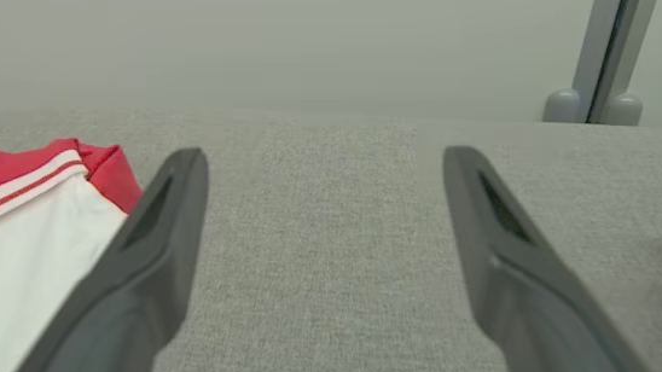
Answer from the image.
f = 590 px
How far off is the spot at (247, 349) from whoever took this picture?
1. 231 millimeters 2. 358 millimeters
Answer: 1.
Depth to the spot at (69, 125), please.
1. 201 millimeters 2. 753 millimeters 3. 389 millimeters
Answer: 3.
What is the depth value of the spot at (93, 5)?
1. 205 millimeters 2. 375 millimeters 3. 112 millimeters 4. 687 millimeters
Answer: 4.
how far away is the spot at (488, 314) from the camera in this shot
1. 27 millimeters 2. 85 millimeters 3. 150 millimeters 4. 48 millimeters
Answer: 2.
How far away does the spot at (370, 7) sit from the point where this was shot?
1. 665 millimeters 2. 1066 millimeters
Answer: 1.
